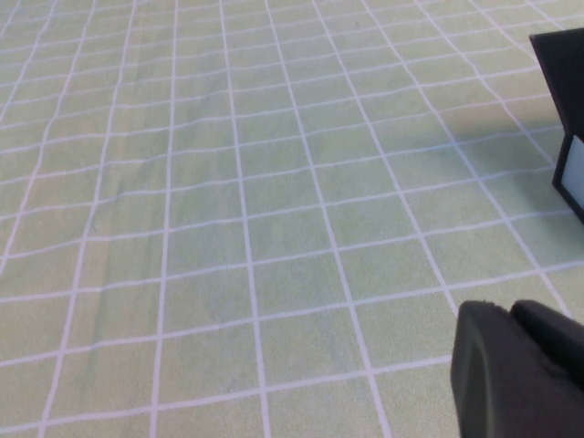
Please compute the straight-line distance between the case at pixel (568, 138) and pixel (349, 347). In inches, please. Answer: 6.3 inches
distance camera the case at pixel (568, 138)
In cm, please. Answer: 29.0 centimetres
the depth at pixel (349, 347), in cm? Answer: 25.5 centimetres
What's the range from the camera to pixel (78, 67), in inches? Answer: 20.0 inches
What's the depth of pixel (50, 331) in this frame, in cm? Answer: 28.0 centimetres
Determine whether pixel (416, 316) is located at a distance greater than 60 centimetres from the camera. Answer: Nope
